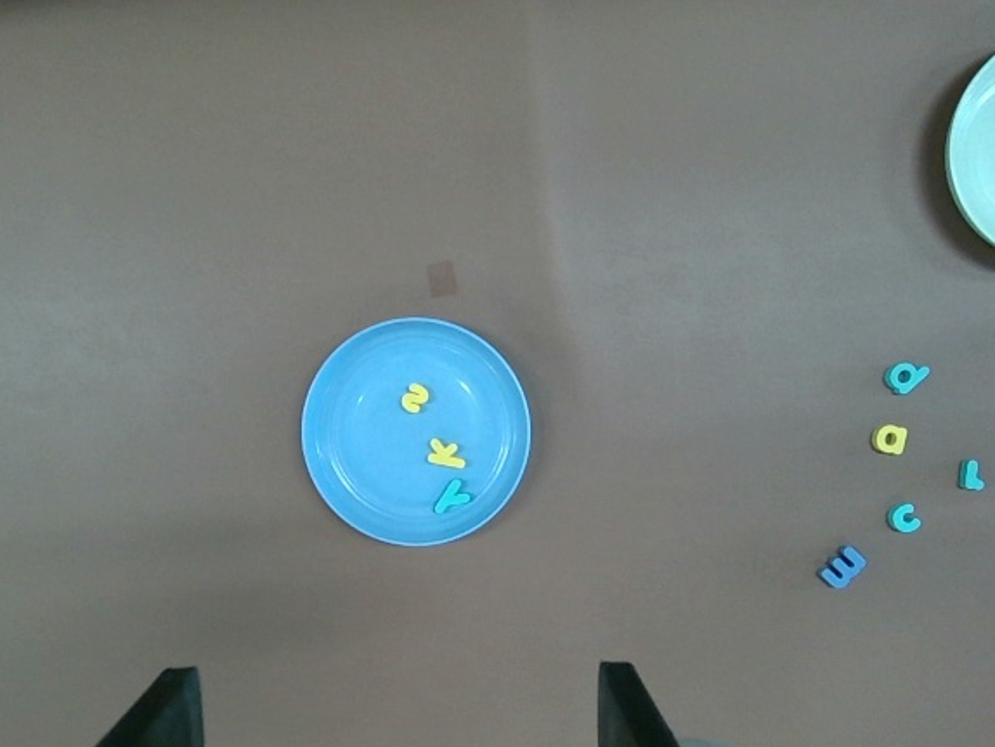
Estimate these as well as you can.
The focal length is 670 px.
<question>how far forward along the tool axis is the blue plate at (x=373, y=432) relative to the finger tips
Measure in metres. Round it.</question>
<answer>About 0.44 metres along the axis.</answer>
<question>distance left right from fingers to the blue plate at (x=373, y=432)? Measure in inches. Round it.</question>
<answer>That's 2 inches to the left.</answer>
